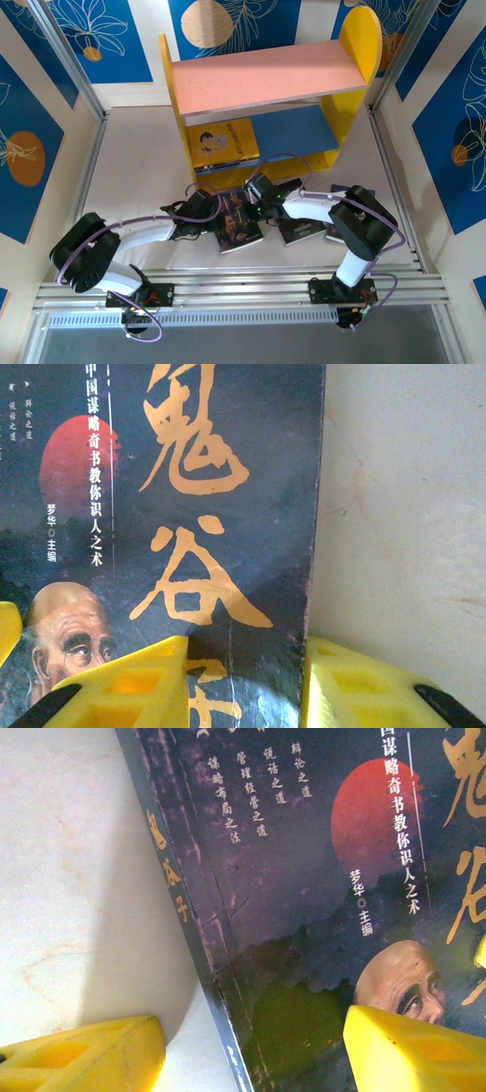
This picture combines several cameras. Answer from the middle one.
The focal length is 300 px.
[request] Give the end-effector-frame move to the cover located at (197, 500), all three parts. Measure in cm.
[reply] 1.4 to the left, 4.5 up and 1.6 forward
